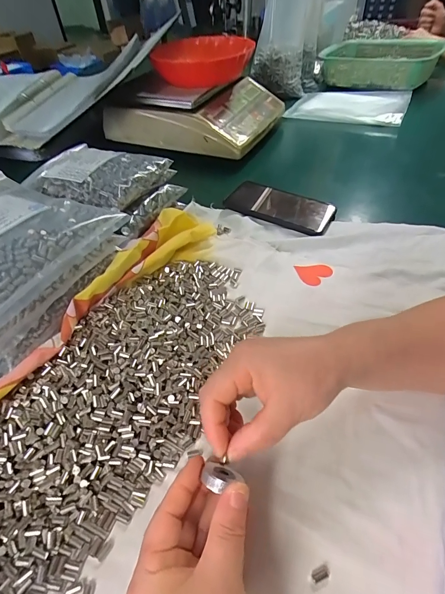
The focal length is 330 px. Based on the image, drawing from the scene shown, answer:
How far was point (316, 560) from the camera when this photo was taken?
0.748 feet

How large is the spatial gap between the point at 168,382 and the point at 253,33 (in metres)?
1.728

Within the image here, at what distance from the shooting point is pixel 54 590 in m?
0.226

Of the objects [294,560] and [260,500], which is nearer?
[294,560]

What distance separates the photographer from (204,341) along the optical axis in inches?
13.93

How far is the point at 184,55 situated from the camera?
2.494 feet

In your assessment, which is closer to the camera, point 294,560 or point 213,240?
point 294,560

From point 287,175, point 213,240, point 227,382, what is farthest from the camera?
point 287,175

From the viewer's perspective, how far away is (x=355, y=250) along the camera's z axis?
451 mm

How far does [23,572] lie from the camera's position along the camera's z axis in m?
0.231

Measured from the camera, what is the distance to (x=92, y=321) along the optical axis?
37.1 cm

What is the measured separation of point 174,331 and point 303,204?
29.2cm

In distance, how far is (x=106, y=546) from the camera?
241mm

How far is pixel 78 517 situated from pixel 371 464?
0.230 m

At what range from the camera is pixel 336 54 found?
92.7 centimetres

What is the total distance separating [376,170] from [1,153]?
780mm

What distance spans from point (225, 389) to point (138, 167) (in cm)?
35.8

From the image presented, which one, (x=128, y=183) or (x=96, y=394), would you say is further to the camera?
(x=128, y=183)

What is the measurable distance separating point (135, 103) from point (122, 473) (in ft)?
2.144

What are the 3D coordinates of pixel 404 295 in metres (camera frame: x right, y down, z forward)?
(0.209, -0.001, 0.385)

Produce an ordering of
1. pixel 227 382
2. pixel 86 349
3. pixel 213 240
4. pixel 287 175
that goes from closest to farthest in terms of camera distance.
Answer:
pixel 227 382 → pixel 86 349 → pixel 213 240 → pixel 287 175

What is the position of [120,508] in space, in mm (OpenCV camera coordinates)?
(-78, 162, 257)

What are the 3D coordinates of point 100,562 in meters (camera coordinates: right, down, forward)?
(-0.086, 0.187, 0.235)
